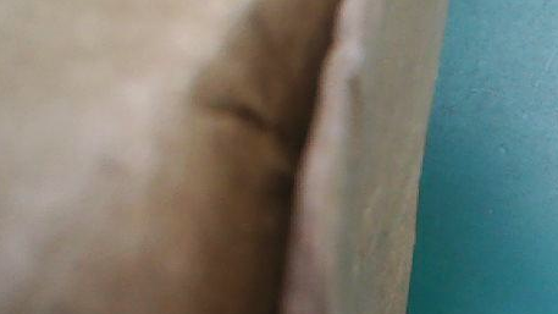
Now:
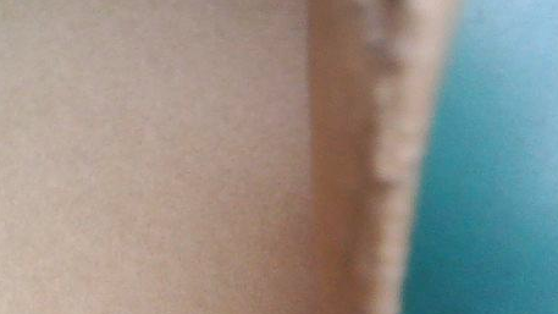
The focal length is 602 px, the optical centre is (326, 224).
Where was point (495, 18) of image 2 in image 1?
out of view
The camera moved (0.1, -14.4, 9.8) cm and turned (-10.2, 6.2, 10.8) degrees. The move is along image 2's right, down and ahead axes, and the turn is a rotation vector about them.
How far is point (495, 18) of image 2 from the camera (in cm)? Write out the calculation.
Same point in image 1: out of view, so can't triangulate
Depth ≈ 13.2 cm
